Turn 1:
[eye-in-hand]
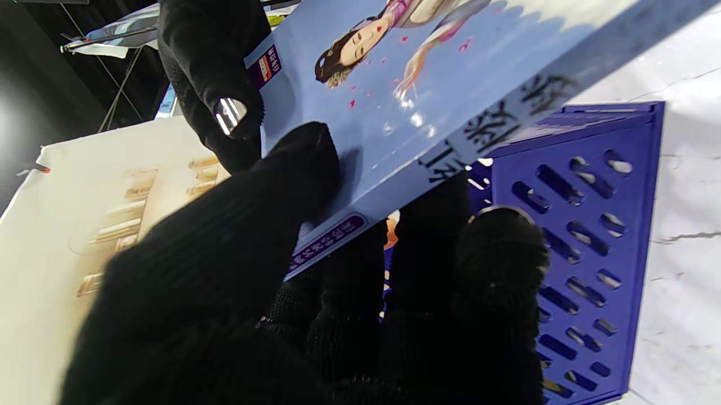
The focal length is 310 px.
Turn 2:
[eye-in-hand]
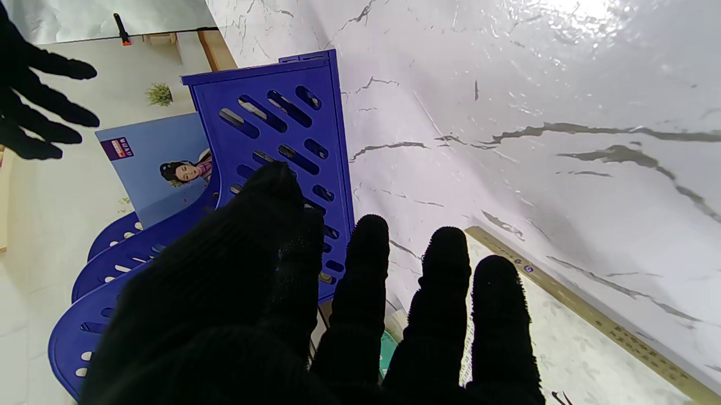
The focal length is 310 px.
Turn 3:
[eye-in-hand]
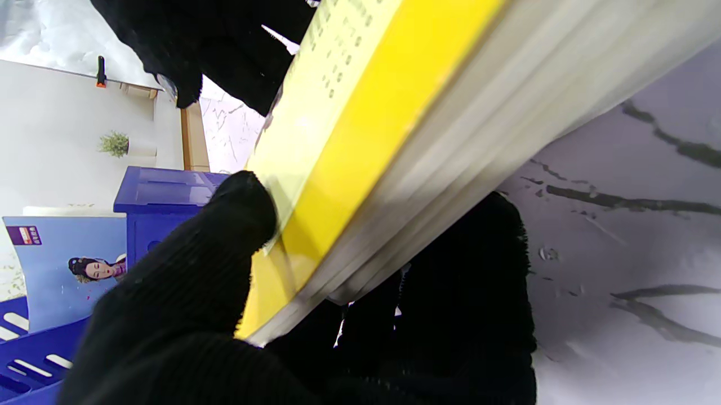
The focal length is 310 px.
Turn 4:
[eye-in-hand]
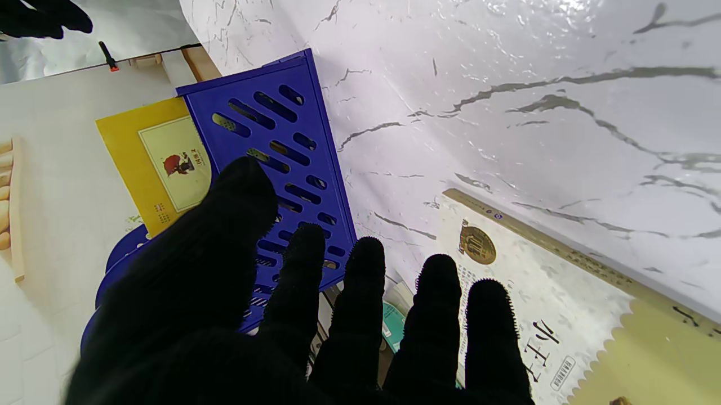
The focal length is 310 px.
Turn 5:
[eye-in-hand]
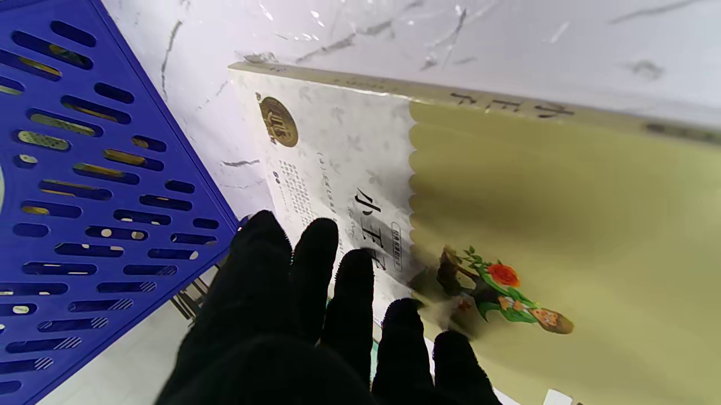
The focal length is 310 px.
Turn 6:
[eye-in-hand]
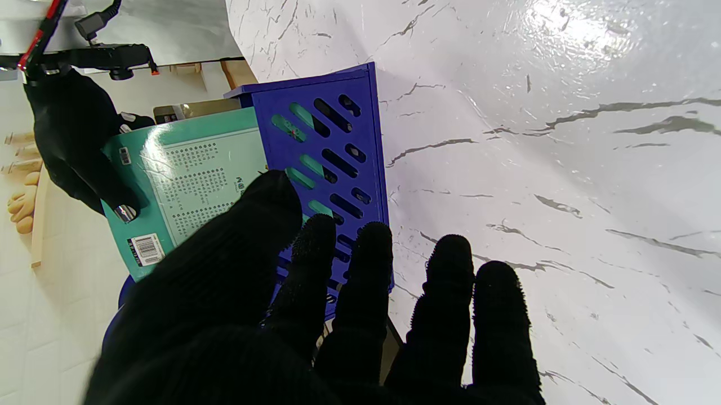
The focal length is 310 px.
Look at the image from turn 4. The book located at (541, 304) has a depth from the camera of 7 in.
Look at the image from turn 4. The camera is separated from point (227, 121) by 11 in.
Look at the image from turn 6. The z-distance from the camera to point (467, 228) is 10 in.
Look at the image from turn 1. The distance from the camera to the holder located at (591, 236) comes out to 9 in.
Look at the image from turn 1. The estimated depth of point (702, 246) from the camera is 8 in.
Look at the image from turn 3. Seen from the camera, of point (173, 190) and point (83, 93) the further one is point (83, 93).
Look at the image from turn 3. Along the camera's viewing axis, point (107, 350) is 2 in out.
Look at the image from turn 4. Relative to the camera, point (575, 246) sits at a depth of 6 in.
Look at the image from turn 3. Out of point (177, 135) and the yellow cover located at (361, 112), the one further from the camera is point (177, 135).
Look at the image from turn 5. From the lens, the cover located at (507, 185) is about 3 in away.
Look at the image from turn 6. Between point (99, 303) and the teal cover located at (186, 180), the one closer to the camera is the teal cover located at (186, 180).
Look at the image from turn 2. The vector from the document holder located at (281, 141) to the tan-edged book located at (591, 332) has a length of 10 in.
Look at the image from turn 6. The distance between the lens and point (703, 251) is 5 in.
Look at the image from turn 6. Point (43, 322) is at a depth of 20 in.
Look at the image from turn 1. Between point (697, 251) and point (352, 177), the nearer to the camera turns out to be point (352, 177).
